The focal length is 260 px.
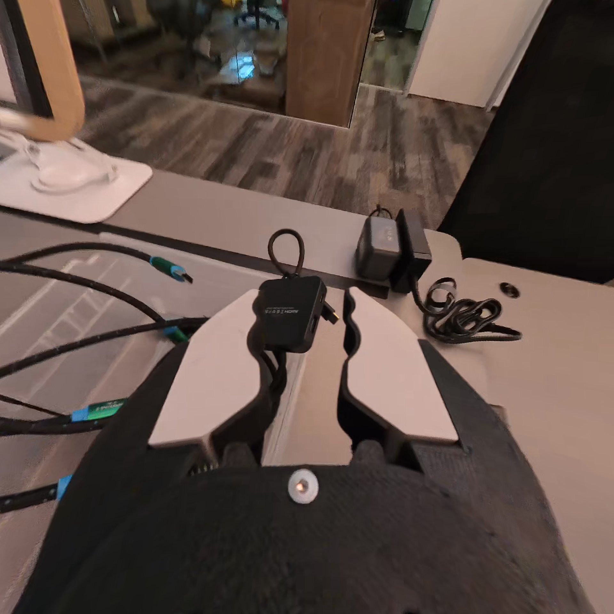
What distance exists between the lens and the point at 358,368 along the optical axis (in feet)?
0.268

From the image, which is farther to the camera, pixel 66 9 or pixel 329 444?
pixel 66 9

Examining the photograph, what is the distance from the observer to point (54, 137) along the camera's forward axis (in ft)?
0.895

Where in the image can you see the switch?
(288, 315)

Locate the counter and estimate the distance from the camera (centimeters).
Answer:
(538,349), 36.2 centimeters

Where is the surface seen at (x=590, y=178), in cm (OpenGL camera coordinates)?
(54.0, 24.4, -49.0)

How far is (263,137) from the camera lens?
2081mm

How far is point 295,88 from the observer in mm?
2153

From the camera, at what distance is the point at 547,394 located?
1.055 feet

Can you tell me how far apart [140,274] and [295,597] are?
29.2 centimetres

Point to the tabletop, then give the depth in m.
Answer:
[531,381], 0.327 m

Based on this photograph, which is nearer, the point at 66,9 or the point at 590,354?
the point at 590,354

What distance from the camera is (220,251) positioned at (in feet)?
1.242

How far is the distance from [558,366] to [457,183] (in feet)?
6.847

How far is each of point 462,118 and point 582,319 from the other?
3.355m

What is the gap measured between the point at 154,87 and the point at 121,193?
2.979 m

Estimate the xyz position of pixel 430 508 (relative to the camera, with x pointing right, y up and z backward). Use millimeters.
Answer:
(22, -37, -47)

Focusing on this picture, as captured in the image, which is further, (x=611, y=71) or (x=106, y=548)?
(x=611, y=71)

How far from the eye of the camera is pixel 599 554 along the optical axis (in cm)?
23.2

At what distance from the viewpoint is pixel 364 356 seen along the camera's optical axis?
0.086m
